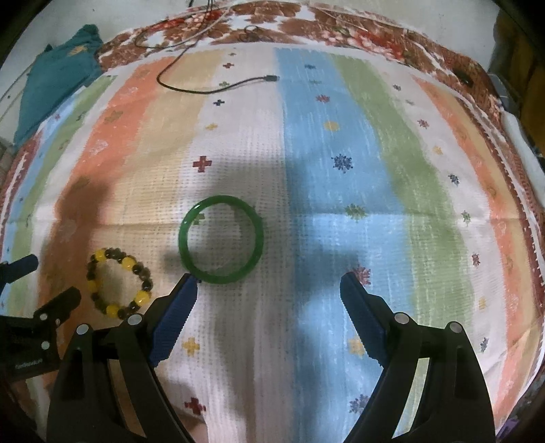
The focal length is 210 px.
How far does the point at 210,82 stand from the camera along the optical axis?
26.5cm

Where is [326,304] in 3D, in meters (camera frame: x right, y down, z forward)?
(0.043, 0.064, 0.152)

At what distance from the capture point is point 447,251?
0.171m

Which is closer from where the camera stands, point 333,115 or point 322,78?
point 333,115

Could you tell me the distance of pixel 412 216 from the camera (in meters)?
0.183

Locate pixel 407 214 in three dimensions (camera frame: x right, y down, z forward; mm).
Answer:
(140, -9, 183)

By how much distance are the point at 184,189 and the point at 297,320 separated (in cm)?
15.5

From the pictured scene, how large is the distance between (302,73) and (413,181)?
9.55 inches

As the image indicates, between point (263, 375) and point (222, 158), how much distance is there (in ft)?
0.658

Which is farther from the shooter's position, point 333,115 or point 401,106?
point 401,106

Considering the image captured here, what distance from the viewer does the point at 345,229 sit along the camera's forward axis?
17.4 cm

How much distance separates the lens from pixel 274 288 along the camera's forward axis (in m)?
0.156

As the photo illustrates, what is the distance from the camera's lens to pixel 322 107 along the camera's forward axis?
242 mm

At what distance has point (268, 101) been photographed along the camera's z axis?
0.243 metres

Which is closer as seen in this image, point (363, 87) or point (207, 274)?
point (207, 274)

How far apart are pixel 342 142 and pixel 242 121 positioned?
0.119m

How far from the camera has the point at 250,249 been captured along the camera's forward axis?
16.8 cm
